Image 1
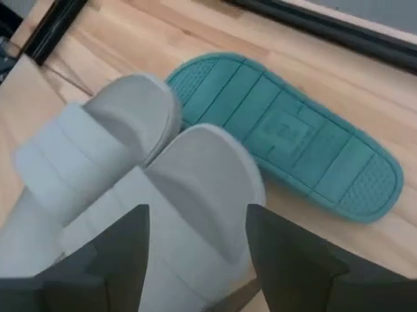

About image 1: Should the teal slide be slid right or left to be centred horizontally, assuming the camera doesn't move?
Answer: Left
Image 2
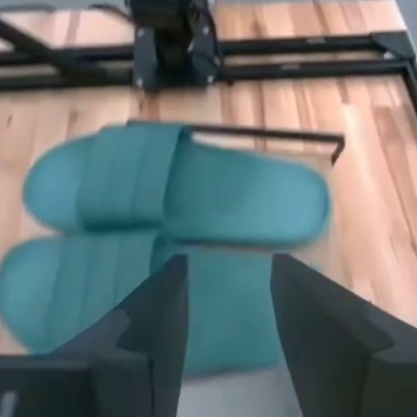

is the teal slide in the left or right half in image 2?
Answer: Left
